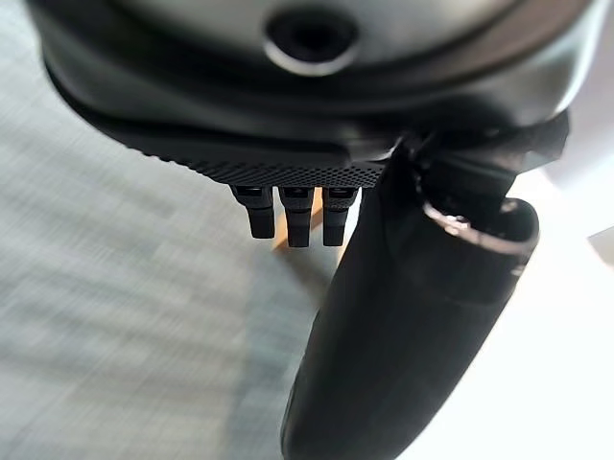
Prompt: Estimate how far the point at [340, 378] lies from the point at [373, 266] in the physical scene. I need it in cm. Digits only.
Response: 3.1

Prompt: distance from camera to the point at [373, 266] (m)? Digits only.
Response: 0.060

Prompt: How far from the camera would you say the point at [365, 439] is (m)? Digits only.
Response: 0.076

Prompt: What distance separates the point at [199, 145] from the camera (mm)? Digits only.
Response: 65

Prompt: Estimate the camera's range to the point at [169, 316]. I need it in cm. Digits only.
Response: 62.7

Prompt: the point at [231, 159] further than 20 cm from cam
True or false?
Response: false

